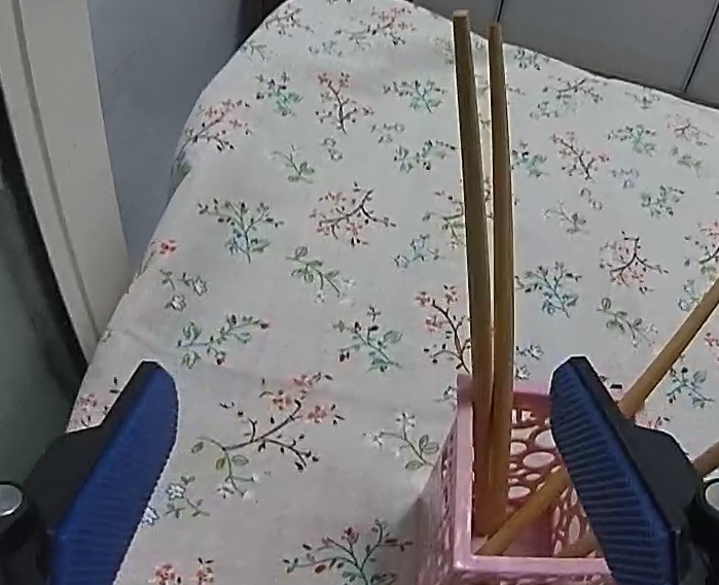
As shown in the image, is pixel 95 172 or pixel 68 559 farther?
pixel 95 172

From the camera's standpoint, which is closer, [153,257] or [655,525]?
[655,525]

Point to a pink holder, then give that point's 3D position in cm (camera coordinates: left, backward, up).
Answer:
(506, 536), at (-5.8, -23.6, -9.8)

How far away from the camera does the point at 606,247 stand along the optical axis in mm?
424

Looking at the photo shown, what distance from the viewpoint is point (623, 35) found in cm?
100.9

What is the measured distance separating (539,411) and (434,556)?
69 millimetres

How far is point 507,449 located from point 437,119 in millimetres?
330

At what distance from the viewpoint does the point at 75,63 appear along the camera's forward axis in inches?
9.98

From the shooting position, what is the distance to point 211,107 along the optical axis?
424mm

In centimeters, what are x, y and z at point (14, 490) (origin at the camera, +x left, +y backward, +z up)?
(4.6, -7.3, -2.8)

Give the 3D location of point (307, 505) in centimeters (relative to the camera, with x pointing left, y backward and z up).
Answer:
(2.5, -28.9, -10.1)

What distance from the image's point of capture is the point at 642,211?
1.486 feet

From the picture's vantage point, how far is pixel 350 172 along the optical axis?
17.36 inches

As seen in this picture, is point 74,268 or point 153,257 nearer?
point 74,268

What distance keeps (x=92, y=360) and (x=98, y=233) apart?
0.242 feet

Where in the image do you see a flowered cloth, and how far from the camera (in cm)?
(336, 252), 39.3 cm

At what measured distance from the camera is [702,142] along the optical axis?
525 mm

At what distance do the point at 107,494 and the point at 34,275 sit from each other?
0.759 feet

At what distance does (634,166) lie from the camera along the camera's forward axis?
1.602 ft
